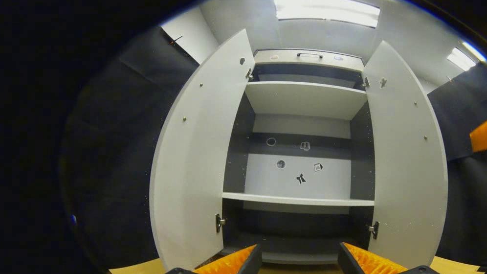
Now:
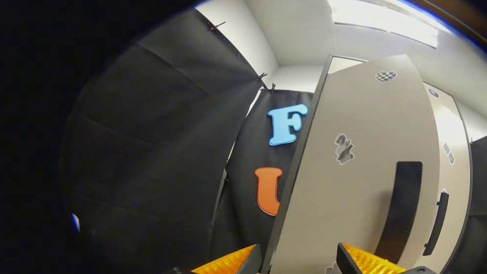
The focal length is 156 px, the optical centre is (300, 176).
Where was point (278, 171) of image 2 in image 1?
hidden
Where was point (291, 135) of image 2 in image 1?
hidden
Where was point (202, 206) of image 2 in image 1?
hidden
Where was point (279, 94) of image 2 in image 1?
hidden
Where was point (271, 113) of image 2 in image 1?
hidden
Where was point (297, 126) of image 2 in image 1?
hidden
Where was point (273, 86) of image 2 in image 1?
hidden
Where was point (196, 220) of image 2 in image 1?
hidden
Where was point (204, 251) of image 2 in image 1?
hidden
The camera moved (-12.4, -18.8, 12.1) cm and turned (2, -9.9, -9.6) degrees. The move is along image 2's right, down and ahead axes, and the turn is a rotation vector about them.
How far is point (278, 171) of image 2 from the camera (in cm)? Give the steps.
In image 1: hidden, so can't triangulate
Estimated depth ≈ 85.2 cm
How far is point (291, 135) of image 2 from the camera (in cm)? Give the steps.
In image 1: hidden, so can't triangulate
Estimated depth ≈ 91.3 cm
